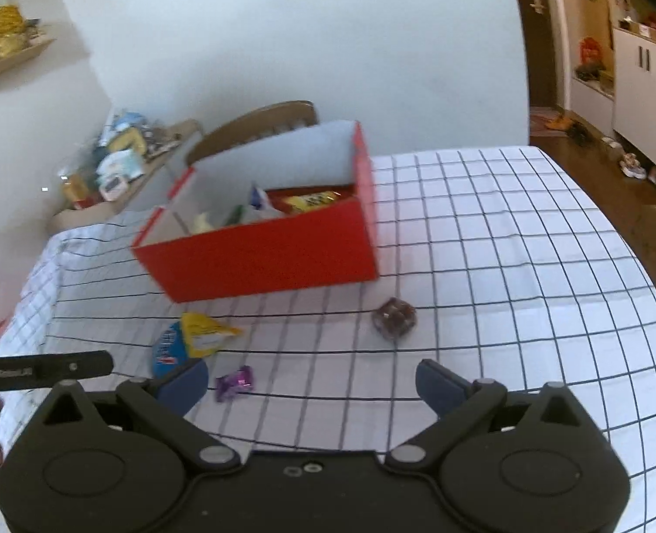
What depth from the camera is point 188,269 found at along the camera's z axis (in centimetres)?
35.2

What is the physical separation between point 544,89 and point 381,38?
2.278 m

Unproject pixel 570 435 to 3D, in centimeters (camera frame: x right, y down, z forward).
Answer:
(5.6, 3.7, 5.1)

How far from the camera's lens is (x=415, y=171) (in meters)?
0.486

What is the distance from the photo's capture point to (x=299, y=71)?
995 millimetres

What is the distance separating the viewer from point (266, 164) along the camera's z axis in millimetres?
478

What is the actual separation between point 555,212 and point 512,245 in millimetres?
99

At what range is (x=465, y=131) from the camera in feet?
3.600

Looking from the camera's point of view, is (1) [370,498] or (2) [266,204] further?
(2) [266,204]

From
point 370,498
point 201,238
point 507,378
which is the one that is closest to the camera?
point 370,498

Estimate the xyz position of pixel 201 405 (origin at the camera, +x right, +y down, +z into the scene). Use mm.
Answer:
(-126, 138, 286)

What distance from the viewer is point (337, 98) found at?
1.065 metres

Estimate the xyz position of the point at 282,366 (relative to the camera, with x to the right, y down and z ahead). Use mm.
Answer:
(-43, 96, 299)

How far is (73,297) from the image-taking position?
0.526 meters

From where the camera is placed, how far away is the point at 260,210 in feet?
1.147

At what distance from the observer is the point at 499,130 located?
3.491 ft

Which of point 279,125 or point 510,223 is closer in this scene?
point 510,223

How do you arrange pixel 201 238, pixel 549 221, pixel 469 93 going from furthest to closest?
pixel 469 93
pixel 549 221
pixel 201 238

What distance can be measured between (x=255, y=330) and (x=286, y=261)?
0.082 metres

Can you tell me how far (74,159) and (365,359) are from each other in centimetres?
110.8

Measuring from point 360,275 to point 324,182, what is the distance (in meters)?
0.209

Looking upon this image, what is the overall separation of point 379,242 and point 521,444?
34.2 centimetres

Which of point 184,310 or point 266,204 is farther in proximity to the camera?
point 184,310
